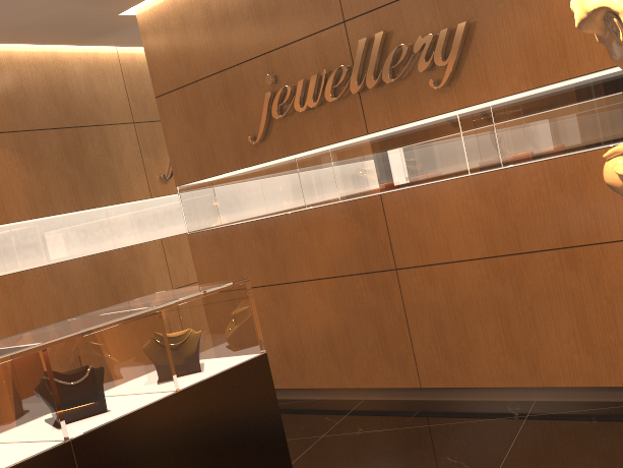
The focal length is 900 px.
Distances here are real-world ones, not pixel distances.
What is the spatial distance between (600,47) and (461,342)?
201 centimetres

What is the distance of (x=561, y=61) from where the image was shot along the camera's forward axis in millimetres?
5017

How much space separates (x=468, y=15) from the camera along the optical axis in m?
5.37

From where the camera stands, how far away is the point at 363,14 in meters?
5.90

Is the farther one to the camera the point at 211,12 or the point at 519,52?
the point at 211,12

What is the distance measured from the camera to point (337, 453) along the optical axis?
5.35 metres

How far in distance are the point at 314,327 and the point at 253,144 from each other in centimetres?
144

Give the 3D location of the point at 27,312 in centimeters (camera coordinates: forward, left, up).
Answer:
(743, 235, -65)

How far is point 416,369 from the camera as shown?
610cm

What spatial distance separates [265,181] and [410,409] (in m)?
2.02

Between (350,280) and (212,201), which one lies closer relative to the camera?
(350,280)

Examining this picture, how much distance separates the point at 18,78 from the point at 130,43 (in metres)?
1.28

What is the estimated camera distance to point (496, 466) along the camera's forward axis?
178 inches

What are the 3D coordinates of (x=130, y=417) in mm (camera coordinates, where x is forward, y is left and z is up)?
(3524, 716, -725)

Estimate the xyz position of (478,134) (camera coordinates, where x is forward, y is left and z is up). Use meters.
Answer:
(5.46, -1.00, 0.59)

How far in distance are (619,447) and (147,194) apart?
558 centimetres

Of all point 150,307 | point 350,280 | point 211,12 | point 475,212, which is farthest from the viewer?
point 211,12

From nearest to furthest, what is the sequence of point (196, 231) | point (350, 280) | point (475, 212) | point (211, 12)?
point (475, 212) < point (350, 280) < point (211, 12) < point (196, 231)

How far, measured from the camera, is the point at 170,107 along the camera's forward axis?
291 inches

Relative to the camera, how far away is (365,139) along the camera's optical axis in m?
6.06

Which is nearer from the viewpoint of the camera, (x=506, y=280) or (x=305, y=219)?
(x=506, y=280)

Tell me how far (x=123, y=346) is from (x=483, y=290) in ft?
9.01

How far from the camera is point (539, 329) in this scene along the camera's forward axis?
5394mm
